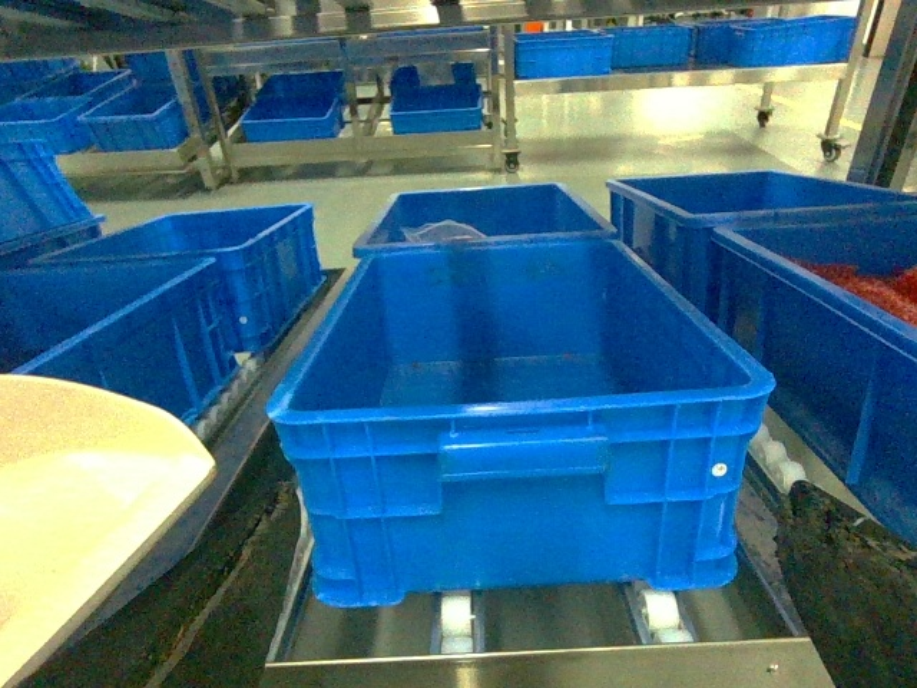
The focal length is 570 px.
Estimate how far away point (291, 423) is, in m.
0.344
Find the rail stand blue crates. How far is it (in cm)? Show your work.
Location: (523, 414)
Opposite edges: (279, 433), (764, 406)
Size in the image = √((764 − 279)² + (433 − 406)²) = 486 px
True size ≈ 29.7 cm
Distance = focal length × true size ÷ size in the image = 570 × 29.7 ÷ 486 = 34.8 cm
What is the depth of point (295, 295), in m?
1.016
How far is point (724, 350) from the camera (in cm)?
40.1
